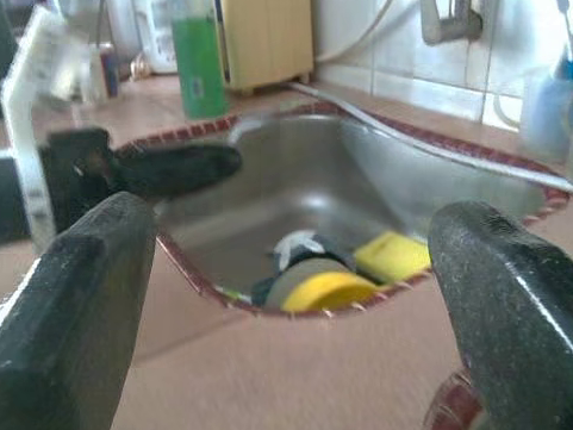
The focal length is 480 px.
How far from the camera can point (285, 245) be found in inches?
21.02

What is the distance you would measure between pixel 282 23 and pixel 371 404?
0.617 m

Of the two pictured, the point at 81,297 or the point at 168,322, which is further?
the point at 168,322

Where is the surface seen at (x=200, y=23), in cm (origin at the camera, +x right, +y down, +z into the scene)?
(-11.2, -24.9, 60.2)

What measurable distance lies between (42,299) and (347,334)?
0.226 meters

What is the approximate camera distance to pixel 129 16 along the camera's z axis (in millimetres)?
1002

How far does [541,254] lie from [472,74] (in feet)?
1.817

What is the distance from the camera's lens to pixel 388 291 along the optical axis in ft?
0.999

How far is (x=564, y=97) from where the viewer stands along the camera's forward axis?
42.2cm

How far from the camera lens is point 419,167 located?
558 millimetres

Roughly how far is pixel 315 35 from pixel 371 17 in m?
0.131

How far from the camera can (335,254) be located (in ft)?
1.659

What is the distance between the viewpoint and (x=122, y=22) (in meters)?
1.004

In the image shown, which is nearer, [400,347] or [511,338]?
[511,338]

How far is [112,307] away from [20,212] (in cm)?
18.0

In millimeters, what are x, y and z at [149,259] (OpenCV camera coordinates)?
(-29, 9, 98)

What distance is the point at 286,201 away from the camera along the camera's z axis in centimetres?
71.6

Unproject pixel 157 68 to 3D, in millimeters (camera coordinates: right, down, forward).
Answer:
(-260, -296, 934)

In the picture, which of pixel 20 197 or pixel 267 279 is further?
pixel 267 279

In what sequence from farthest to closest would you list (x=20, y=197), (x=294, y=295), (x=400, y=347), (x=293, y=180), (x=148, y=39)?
1. (x=148, y=39)
2. (x=293, y=180)
3. (x=294, y=295)
4. (x=400, y=347)
5. (x=20, y=197)

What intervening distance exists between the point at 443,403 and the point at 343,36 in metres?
0.618

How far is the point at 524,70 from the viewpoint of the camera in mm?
511

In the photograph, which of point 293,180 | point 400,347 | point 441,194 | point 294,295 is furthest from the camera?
point 293,180
